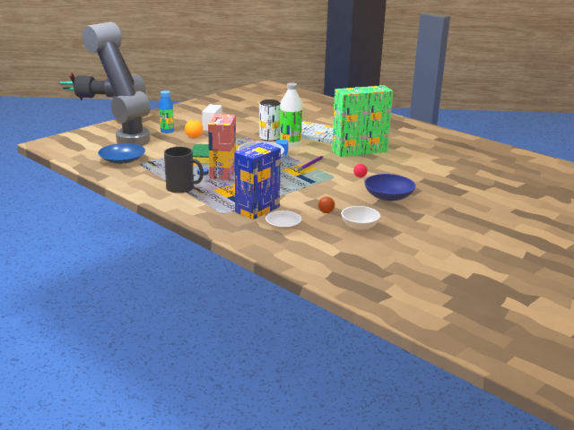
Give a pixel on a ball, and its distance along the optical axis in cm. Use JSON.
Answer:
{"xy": [326, 204], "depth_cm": 174.8}

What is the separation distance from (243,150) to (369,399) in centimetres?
85.0

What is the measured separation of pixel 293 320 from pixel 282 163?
610mm

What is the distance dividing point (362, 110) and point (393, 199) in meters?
0.388

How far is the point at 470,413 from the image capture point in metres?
1.998

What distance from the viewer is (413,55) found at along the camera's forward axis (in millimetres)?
4487

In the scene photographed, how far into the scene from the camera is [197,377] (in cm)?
211.3

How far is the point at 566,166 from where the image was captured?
2.108 m

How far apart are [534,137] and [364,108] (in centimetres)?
242.2

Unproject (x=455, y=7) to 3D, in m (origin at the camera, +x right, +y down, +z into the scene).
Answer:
(1.049, -1.295, 4.348)

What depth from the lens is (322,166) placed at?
81.22 inches

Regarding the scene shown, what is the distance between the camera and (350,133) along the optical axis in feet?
6.926

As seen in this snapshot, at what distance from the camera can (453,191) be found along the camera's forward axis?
6.296 feet

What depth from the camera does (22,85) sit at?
182.67 inches

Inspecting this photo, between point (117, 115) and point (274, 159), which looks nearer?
point (274, 159)

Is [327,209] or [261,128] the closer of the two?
[327,209]

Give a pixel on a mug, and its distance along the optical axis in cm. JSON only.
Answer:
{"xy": [180, 169], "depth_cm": 183.6}

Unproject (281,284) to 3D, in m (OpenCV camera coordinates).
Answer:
(-0.013, 0.150, 1.502)

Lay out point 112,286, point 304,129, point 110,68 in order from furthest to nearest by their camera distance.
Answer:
point 112,286 → point 304,129 → point 110,68
